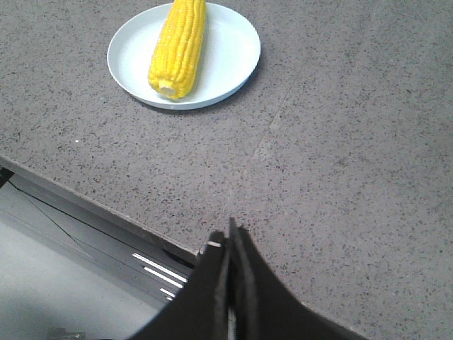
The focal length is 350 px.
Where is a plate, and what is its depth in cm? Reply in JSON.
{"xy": [231, 47], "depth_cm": 44.6}
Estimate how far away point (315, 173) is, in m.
0.345
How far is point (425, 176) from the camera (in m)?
0.341
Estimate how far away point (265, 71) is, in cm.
42.5
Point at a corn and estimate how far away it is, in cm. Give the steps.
Location: (173, 66)
Opposite edges: (157, 43), (199, 51)
Span in pixels = sqrt((199 - 157)^2 + (51 - 43)^2) = 43 px
Physical span: about 4.8 cm
Depth = focal length * physical span / span in pixels = 350 * 4.8 / 43 = 39.1 cm
